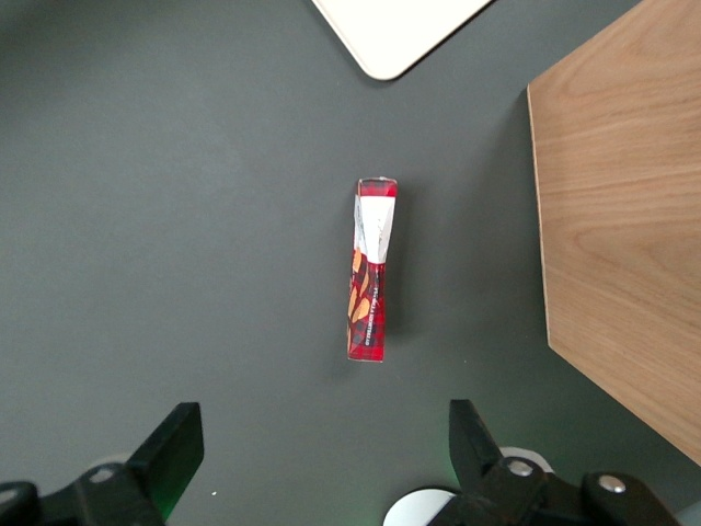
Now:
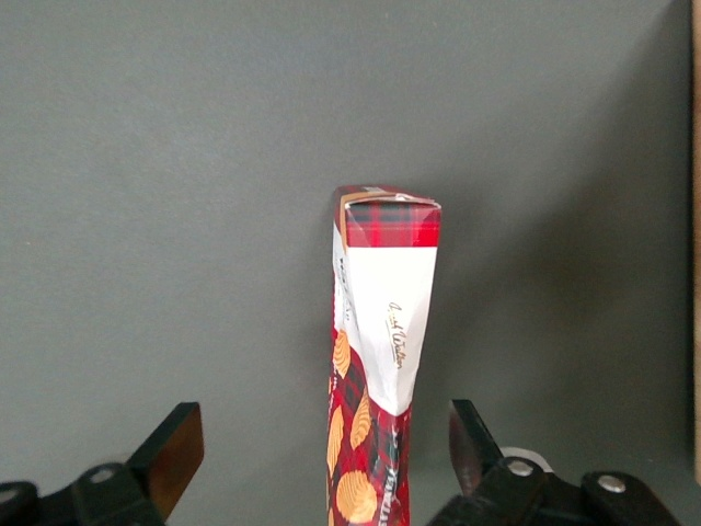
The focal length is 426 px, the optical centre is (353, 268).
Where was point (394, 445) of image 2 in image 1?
[377, 276]
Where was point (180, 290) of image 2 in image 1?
[278, 229]
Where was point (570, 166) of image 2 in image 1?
[473, 170]
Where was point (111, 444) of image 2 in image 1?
[236, 311]
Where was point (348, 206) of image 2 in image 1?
[361, 181]
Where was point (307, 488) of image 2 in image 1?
[336, 342]
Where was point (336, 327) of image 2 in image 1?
[355, 247]
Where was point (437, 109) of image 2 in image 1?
[406, 142]
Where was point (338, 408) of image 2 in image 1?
[355, 287]
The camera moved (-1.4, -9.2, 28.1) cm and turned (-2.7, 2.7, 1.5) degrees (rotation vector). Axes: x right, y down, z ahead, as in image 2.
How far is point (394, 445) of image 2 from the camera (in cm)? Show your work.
Same point in image 1: (377, 276)
Lens distortion: small
Without the rotation = (377, 276) rotated by (2.7, -2.7, -1.5) degrees = (357, 256)
Disparity in y = 256 − 445 = -189 px
Pixels from centre = 256 − 268 = -12 px
Depth = (focal length × move down − pixels from centre × move ahead) ÷ disparity = (426 × (-9.2) − (-12) × 28.1) ÷ (-189) = (-3919.2 − (-337.2)) ÷ (-189) = -3582 ÷ (-189) = 19.0 cm
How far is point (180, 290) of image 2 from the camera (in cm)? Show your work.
Same point in image 1: (278, 229)
Lens distortion: small
Without the rotation = (278, 229) rotated by (2.7, -2.7, -1.5) degrees = (255, 210)
Disparity in y = 210 − 290 = -80 px
Pixels from centre = 210 − 268 = -58 px
Depth = (focal length × move down − pixels from centre × move ahead) ÷ disparity = (426 × (-9.2) − (-58) × 28.1) ÷ (-80) = (-3919.2 − (-1629.8)) ÷ (-80) = -2289.4 ÷ (-80) = 28.6 cm
